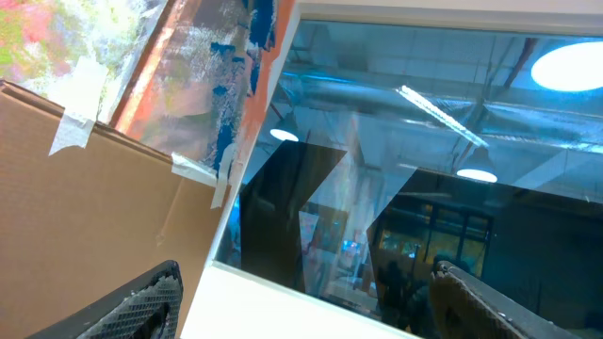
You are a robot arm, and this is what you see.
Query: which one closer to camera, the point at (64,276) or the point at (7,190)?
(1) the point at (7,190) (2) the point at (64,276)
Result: 1
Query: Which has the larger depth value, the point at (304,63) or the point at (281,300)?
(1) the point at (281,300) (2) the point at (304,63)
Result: 2
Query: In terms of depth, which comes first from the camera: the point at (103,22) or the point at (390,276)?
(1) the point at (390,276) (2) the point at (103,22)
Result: 2
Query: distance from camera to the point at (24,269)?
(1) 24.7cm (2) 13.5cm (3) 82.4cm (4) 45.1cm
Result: 4
